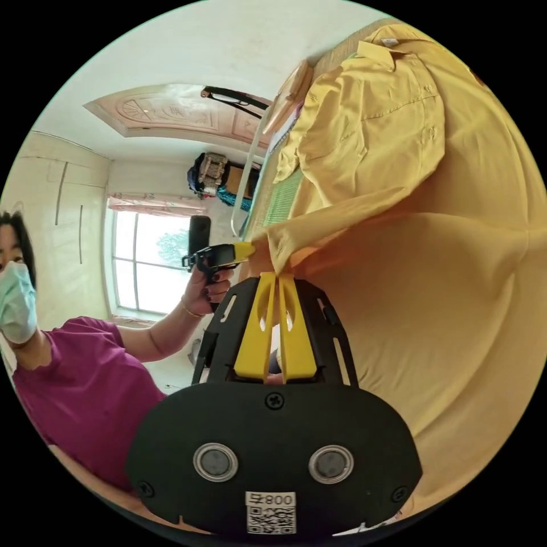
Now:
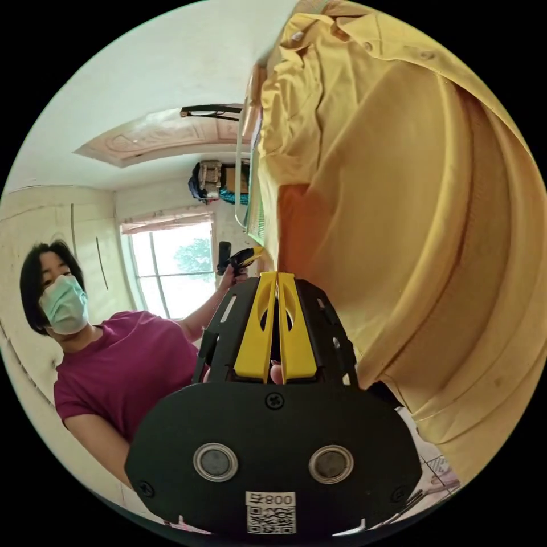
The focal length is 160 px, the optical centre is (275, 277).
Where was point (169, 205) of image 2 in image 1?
[163, 190]
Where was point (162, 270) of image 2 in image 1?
[140, 257]
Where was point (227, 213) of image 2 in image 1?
[220, 214]
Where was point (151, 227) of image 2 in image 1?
[139, 208]
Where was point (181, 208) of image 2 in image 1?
[174, 197]
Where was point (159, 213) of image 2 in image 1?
[150, 196]
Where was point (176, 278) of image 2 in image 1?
[153, 267]
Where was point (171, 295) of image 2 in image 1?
[144, 285]
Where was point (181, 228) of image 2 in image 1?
[169, 217]
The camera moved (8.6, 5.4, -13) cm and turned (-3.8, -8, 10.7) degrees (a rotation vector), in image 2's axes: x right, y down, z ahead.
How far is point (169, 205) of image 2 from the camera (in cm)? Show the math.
Same point in image 1: (163, 190)
Lens distortion: too large to triangulate
Depth ≈ 259.9 cm
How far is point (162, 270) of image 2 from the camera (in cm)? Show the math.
Same point in image 1: (140, 257)
Lens distortion: too large to triangulate
Depth ≈ 322.1 cm
